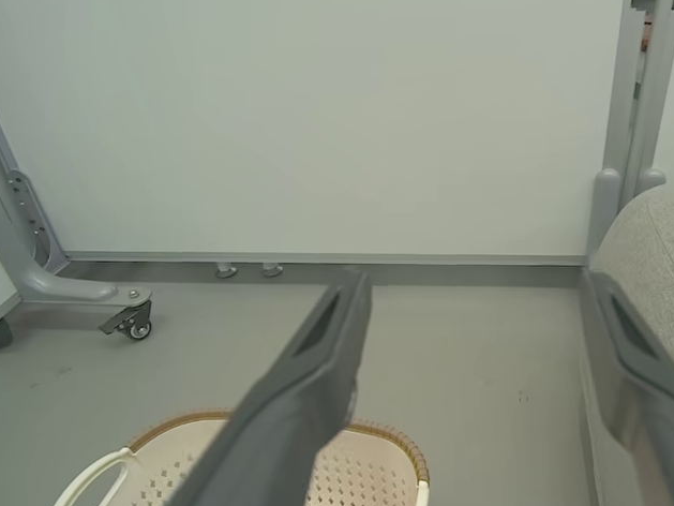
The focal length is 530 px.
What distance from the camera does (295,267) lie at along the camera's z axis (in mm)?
1044

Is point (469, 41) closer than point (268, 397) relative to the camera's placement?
No

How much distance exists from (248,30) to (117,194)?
1.229ft

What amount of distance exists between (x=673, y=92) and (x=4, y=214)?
0.989 meters

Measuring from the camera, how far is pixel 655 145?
684 mm

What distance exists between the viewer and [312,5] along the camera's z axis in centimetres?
72.0

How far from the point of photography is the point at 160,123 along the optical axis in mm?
872

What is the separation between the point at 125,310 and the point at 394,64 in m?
0.567

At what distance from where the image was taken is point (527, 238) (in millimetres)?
818

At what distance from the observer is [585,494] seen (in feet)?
1.793

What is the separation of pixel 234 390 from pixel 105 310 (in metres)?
0.335

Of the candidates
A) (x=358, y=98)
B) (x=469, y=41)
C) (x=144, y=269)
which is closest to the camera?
(x=469, y=41)

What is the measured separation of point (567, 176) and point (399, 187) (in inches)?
10.30

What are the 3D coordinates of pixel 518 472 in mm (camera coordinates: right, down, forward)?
(209, 259, 590)

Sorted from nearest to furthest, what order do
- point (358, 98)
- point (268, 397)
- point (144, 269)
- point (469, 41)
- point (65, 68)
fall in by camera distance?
point (268, 397) → point (469, 41) → point (358, 98) → point (65, 68) → point (144, 269)

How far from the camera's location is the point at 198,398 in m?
0.796

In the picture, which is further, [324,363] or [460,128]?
[460,128]

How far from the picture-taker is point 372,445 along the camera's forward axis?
0.510m

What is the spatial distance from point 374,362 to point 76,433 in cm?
40.2

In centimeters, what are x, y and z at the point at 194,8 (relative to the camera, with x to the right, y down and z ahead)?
(-19.0, -33.3, 76.3)

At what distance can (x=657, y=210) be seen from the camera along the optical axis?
0.437 m

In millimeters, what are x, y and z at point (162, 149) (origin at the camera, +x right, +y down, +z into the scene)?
(-266, -161, 894)
